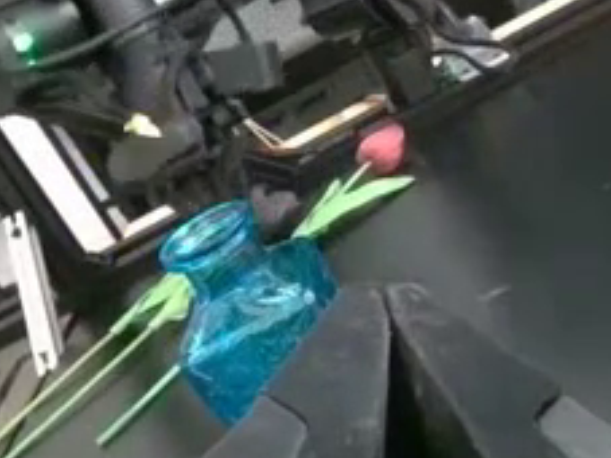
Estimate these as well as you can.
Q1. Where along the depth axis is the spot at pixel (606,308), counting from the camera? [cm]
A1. I'd say 40.8 centimeters.

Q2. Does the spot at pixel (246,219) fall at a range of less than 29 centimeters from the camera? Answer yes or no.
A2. no

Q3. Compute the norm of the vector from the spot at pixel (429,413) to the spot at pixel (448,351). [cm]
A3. About 0.7 centimeters, straight-line.

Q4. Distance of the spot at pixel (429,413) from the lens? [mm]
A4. The depth is 80 millimeters.

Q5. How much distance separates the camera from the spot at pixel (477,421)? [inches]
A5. It's roughly 2.8 inches from the lens.

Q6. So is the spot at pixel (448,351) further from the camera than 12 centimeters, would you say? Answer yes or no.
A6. no

